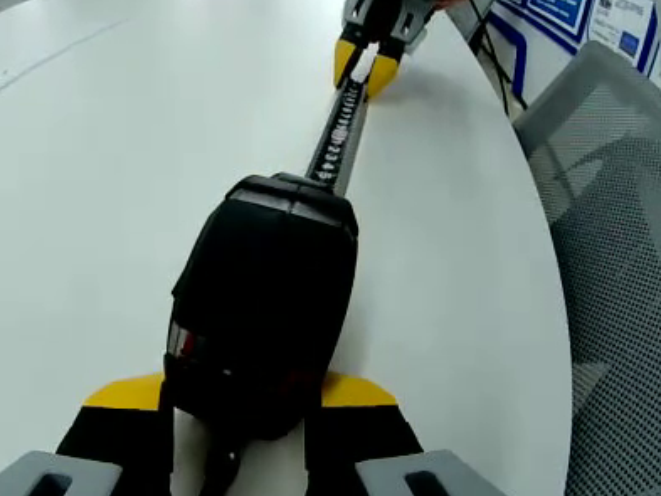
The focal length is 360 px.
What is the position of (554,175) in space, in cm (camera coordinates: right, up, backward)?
(24.2, 6.7, -31.9)

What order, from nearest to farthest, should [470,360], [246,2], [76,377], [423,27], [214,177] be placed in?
[76,377] → [470,360] → [214,177] → [423,27] → [246,2]

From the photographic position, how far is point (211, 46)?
0.363 metres

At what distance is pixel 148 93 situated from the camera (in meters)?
0.270

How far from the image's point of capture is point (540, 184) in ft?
1.069

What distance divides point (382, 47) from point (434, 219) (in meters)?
0.190

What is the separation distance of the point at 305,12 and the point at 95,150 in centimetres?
49.5

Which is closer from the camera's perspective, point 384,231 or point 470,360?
point 470,360

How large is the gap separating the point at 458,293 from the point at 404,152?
13.0cm

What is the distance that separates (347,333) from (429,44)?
1.813ft

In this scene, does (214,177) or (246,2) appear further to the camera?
(246,2)

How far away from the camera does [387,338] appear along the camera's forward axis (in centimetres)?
16.9

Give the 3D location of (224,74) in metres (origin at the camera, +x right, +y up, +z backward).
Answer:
(-0.100, 0.172, -0.312)

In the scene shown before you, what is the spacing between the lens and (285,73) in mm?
337

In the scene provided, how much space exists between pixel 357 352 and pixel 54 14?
817 mm

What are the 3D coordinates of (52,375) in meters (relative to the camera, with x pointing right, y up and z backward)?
(-0.117, -0.061, -0.115)

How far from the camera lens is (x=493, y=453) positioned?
0.458ft

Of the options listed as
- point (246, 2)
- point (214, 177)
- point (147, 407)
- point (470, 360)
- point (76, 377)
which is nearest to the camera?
point (147, 407)

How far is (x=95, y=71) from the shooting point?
28.8cm

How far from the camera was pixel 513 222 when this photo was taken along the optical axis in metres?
0.250

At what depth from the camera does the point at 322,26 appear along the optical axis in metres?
0.483

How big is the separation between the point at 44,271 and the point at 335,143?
0.207 m

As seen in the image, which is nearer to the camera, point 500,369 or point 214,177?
point 500,369
